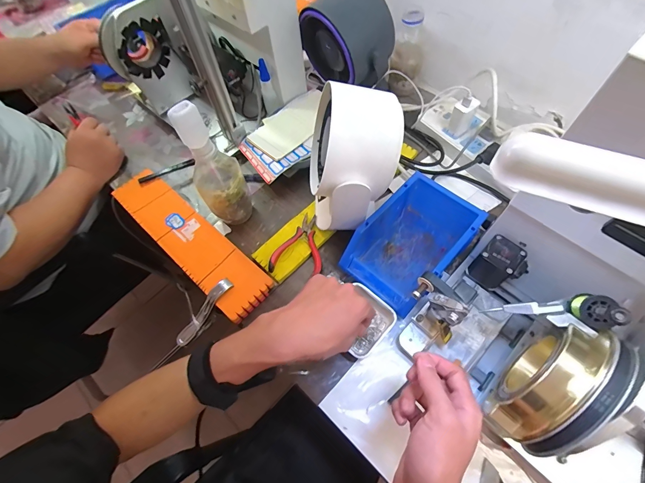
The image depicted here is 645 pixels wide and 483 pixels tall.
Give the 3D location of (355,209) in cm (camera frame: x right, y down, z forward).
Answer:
(4.6, -4.4, 45.0)

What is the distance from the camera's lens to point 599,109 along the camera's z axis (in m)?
0.211

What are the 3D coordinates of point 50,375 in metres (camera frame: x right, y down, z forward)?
(-0.672, 0.332, 0.794)

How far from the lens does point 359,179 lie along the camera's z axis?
15.76 inches

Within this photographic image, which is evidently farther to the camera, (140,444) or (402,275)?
(402,275)

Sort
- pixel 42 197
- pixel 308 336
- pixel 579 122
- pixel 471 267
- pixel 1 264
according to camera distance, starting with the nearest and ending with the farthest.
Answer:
pixel 579 122 < pixel 308 336 < pixel 471 267 < pixel 1 264 < pixel 42 197

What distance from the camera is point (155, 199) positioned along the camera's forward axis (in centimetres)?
58.6

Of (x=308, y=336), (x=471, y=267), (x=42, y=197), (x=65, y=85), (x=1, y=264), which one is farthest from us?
(x=65, y=85)

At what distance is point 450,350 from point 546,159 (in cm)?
35.1

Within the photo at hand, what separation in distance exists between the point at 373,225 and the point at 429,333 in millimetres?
163

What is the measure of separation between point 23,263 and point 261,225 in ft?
1.261

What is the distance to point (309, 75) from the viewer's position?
72.6 centimetres

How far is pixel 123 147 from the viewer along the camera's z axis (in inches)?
27.33

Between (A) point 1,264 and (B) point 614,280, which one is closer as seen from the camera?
(B) point 614,280

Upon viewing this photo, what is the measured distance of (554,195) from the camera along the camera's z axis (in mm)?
124

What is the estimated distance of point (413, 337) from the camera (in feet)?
1.401

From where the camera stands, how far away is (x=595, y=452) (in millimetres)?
360

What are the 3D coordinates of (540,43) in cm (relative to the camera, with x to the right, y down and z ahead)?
(34.3, -31.2, 50.5)

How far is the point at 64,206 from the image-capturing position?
614 millimetres

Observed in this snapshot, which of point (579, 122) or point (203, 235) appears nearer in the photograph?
point (579, 122)

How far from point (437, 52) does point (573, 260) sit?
47.6 cm

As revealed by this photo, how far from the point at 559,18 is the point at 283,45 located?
41.8cm

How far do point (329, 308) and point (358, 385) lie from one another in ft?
0.496
